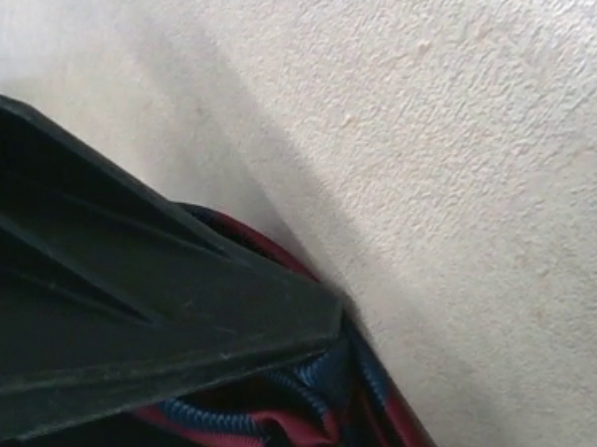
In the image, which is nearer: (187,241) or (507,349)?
(507,349)

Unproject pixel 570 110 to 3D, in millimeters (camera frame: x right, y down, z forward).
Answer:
(37, -15, 94)

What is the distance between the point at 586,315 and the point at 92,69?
19.3cm

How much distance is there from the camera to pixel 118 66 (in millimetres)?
223

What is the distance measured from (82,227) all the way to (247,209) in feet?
0.155

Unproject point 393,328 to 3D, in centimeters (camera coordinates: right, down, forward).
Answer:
(1.9, 2.1, 13.8)

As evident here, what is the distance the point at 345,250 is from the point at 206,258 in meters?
0.028

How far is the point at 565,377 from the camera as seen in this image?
0.104 meters

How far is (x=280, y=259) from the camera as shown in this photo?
16.0 centimetres

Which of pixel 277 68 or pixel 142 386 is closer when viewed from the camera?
pixel 142 386

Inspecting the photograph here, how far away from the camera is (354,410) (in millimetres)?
142

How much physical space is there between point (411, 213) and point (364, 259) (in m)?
0.019

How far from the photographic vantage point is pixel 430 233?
122 millimetres

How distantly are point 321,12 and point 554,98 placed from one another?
0.177 ft

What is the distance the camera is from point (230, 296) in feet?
0.450

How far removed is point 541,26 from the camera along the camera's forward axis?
0.095 m

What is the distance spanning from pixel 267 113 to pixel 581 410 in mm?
90

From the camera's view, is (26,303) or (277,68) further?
(277,68)

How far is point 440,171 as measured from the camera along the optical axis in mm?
117

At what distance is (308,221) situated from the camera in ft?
0.505

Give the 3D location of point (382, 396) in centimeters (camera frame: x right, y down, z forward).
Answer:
(1.7, 3.5, 14.0)
